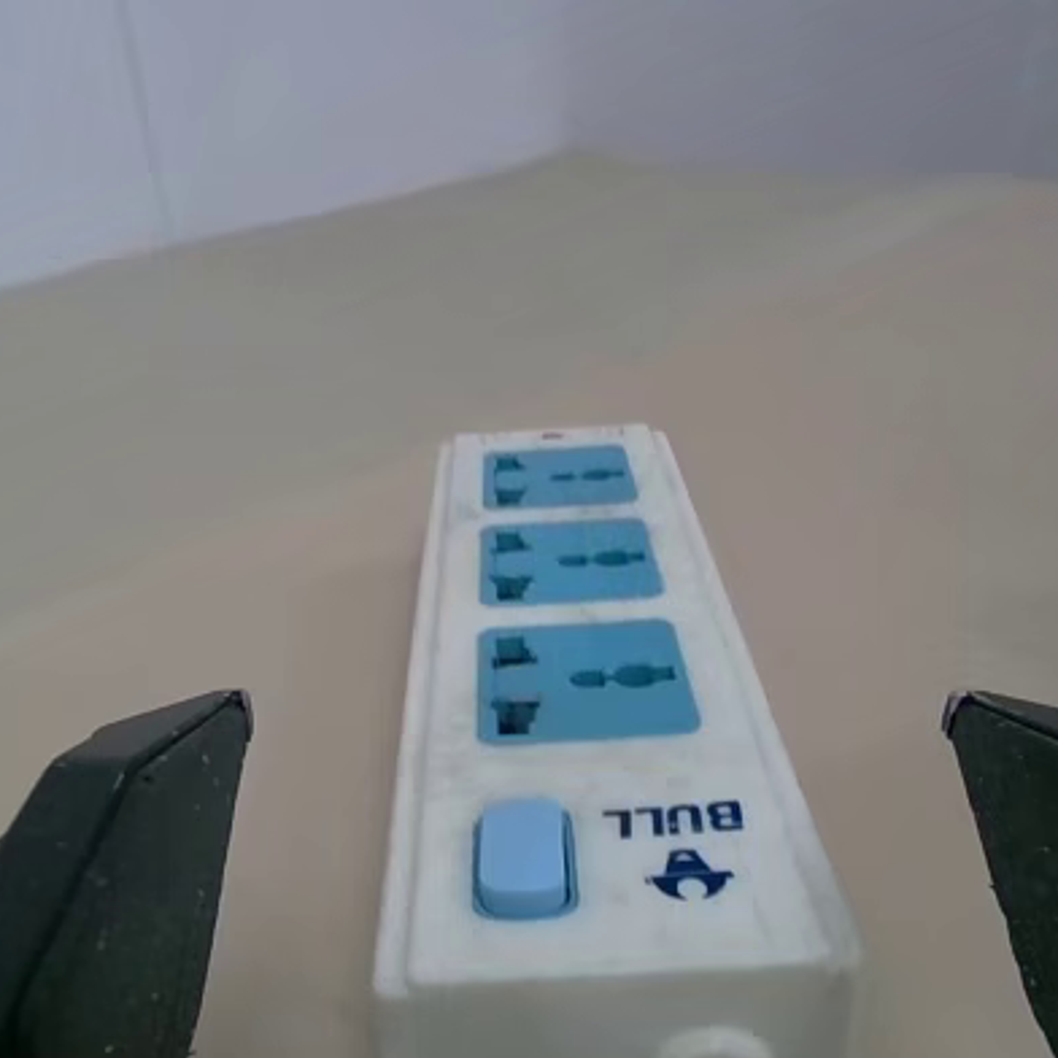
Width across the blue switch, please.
It's about 1.2 cm across.
